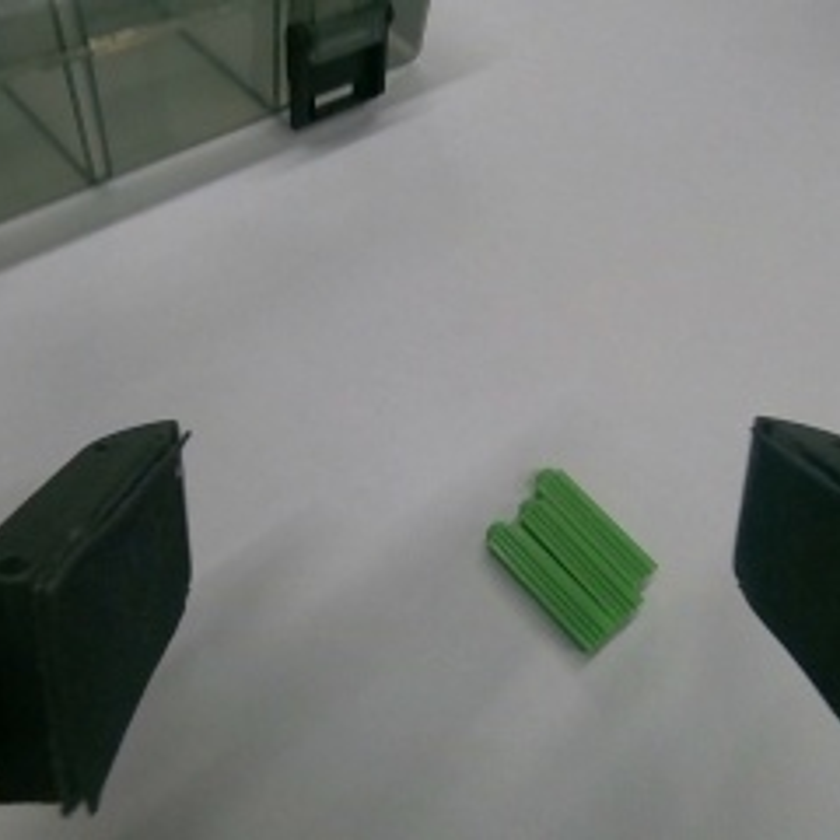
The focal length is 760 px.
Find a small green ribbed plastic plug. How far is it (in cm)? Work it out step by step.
Location: (572, 558)
Edge pixels: (523, 511), (629, 617)
Size in the image = sqrt((629 - 523)^2 + (617 - 511)^2) = 150 px
Physical size ≈ 2.5 cm
Distance from the camera = focal length * physical size / size in the image = 760 * 2.5 / 150 = 12.7 cm
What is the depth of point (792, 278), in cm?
18.3
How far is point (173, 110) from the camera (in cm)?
16.2
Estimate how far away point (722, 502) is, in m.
0.145
